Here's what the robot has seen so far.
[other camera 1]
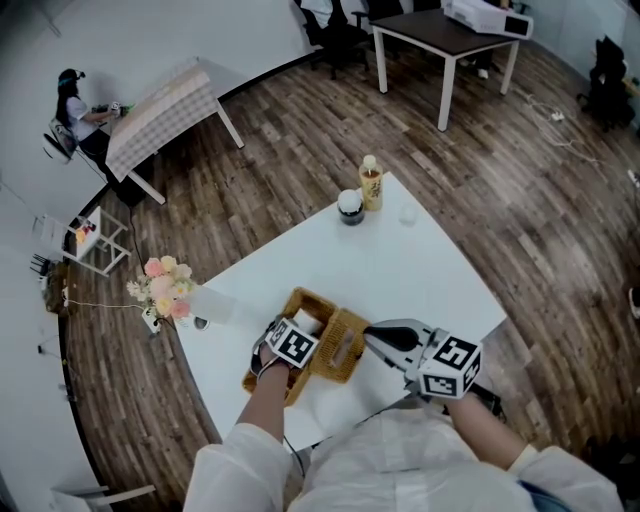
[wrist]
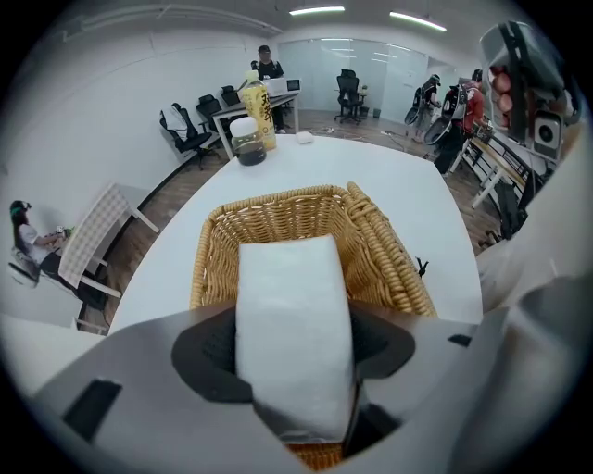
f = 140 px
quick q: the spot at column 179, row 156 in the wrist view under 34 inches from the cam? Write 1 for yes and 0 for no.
0
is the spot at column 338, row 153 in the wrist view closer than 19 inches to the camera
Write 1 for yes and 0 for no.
1
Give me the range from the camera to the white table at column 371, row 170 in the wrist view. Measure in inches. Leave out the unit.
11.1
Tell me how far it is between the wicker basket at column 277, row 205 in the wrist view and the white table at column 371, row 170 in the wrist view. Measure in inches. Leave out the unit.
10.6
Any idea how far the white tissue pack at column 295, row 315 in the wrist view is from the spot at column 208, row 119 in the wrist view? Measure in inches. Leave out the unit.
123.9
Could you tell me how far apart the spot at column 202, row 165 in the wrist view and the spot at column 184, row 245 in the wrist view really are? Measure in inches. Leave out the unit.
97.0
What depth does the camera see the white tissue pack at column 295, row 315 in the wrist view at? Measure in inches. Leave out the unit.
2.5
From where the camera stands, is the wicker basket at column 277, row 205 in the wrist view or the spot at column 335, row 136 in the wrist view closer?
wicker basket at column 277, row 205 in the wrist view
